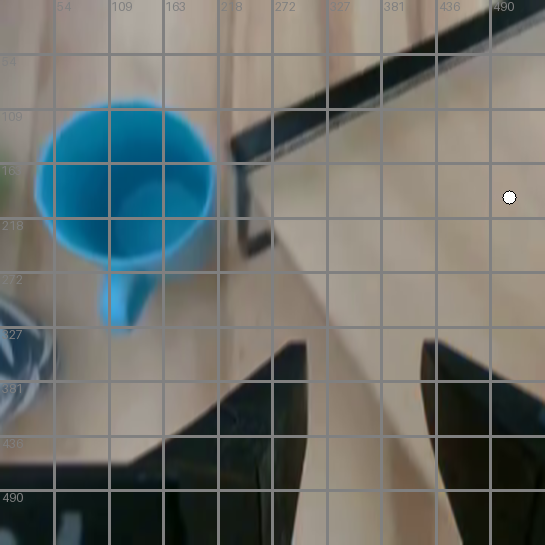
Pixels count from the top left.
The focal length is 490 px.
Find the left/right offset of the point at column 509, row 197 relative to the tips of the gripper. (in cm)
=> That's 7.1 centimetres to the right.
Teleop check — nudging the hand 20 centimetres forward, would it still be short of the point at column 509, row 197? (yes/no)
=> No
